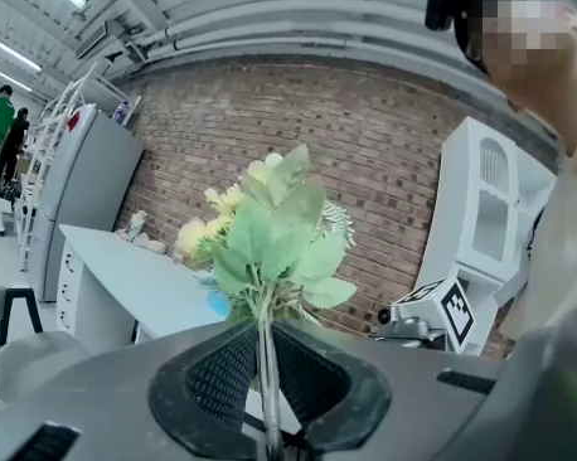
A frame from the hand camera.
Checking: how far is the spot at pixel (85, 267) from my camera right now?
22.8 inches

How far does the spot at pixel (87, 255) lie from the point of view of this shot?
21.6 inches

Work out which of the spot at pixel (173, 320) and the spot at pixel (161, 116) is closer to the camera.
the spot at pixel (173, 320)

Depth check: which is nearer the camera, the spot at pixel (411, 126) or the spot at pixel (135, 105)?
the spot at pixel (411, 126)

Estimate the camera's range to the spot at pixel (139, 90).
57.1 inches

Straight-line distance, the spot at pixel (173, 320) to the spot at pixel (161, 116)?
67.6 inches

Between the spot at pixel (411, 126) and the spot at pixel (139, 90), what's the distance?
105.0 inches

Next, the distance between the spot at pixel (85, 267) and the spot at pixel (135, 105).
67.9 inches

